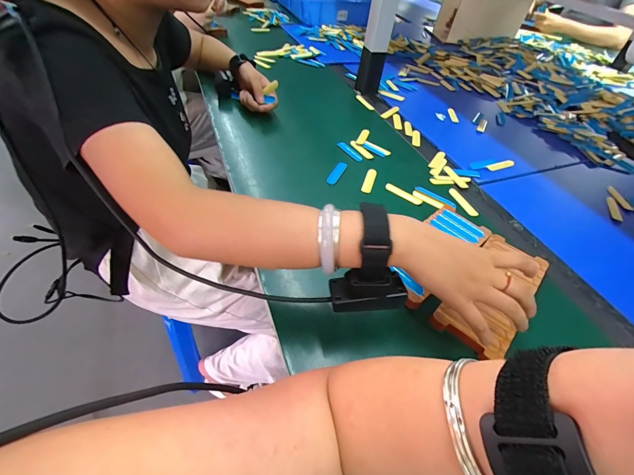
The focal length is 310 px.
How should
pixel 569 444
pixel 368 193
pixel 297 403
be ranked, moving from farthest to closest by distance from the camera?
pixel 368 193
pixel 297 403
pixel 569 444

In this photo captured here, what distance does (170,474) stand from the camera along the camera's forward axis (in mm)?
136

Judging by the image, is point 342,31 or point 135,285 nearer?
point 135,285

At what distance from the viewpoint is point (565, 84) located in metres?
0.796

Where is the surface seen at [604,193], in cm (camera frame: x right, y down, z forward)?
(48.4, -7.5, 51.5)

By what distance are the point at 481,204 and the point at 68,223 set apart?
62.3cm

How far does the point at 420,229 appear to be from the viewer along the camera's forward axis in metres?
0.269

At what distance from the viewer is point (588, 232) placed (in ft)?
1.463

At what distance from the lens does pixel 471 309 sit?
0.276 metres

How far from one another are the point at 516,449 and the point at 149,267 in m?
0.563

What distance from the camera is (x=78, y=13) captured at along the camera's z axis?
37.5 centimetres

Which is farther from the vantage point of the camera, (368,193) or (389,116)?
(389,116)

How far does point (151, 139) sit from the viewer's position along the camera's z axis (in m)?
0.300

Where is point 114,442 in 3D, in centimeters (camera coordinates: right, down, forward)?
(-9.1, 9.3, 13.8)

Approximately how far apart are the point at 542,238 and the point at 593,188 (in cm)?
19.9

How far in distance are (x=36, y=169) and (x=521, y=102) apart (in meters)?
0.933

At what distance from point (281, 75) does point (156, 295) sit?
58.9 centimetres

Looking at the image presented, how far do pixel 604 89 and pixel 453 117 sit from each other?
43.7cm

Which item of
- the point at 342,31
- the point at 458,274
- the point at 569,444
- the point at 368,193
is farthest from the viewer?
the point at 342,31

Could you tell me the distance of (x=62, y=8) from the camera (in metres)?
0.353

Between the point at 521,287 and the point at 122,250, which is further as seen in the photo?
the point at 122,250

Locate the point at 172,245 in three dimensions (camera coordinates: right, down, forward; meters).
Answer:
(-0.132, 0.007, 0.280)

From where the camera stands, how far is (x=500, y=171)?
539 millimetres
